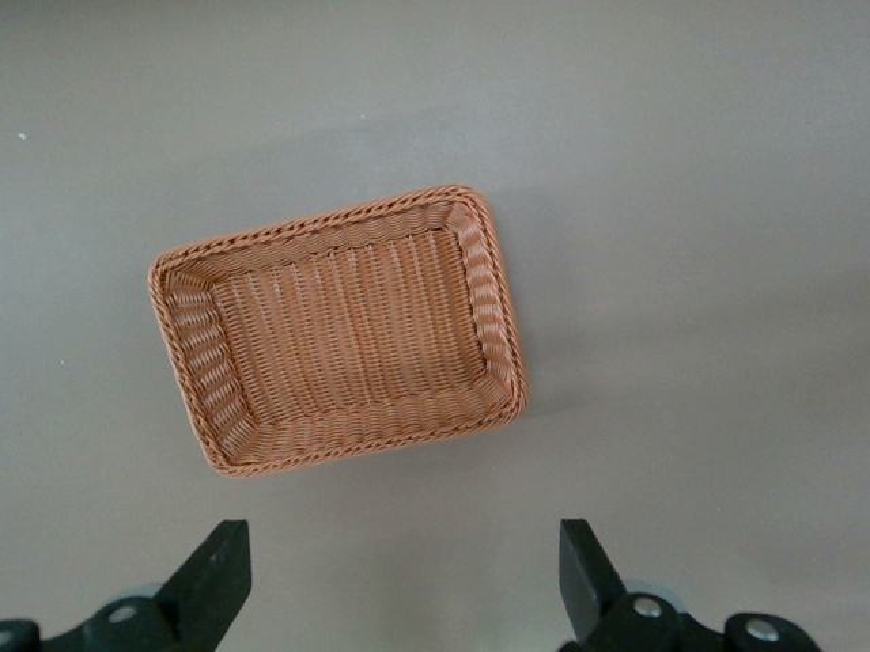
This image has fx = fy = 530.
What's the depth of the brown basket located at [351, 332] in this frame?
about 58.0 cm

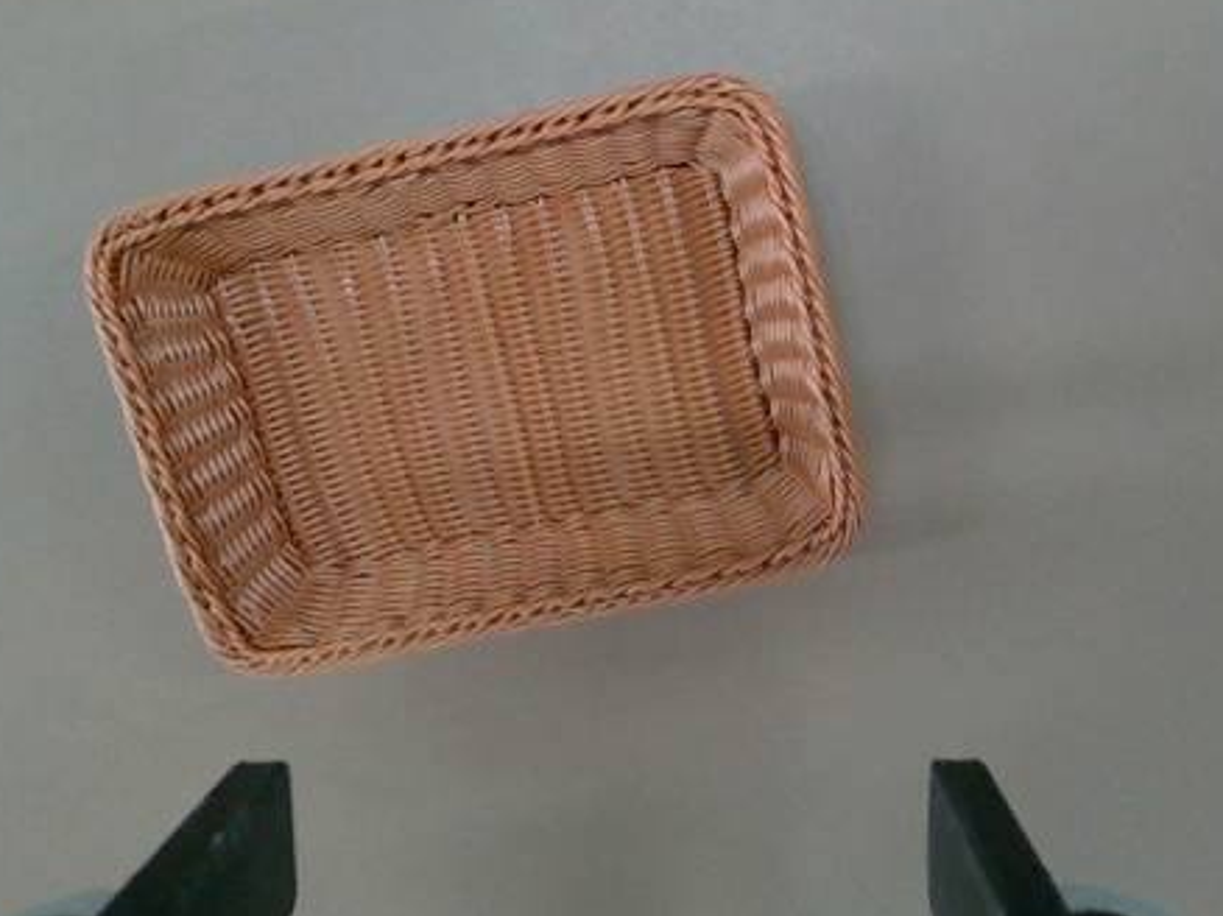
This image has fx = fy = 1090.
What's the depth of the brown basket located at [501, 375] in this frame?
about 58.1 cm

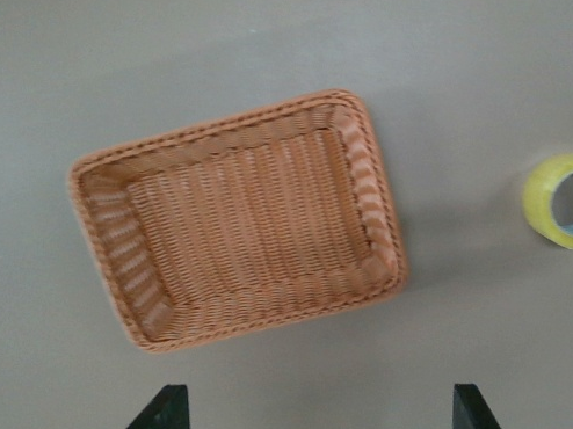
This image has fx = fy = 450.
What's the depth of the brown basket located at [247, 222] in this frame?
about 56.4 cm

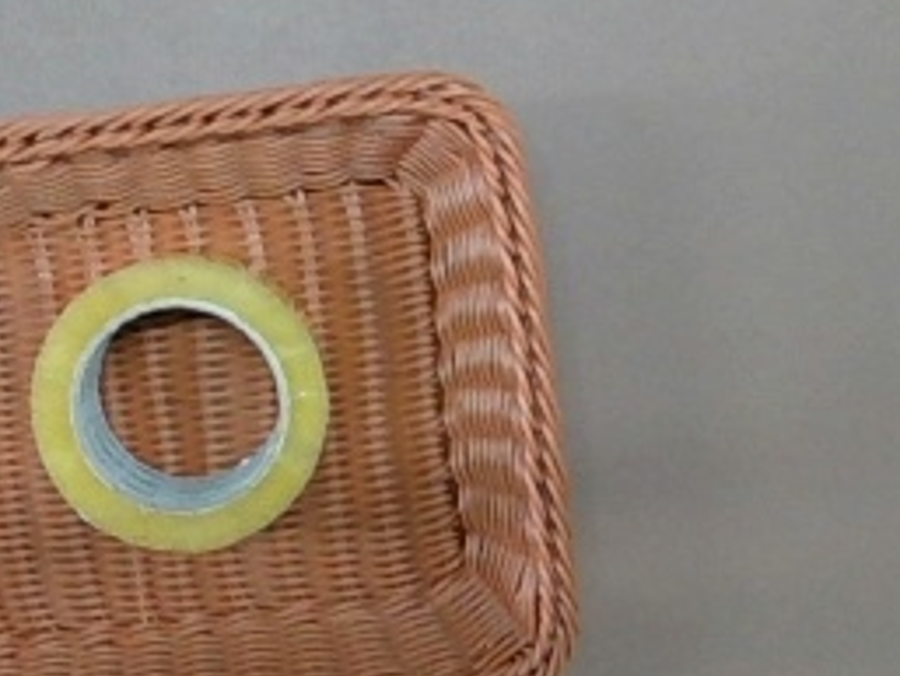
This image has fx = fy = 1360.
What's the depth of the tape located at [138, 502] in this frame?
about 52.3 cm

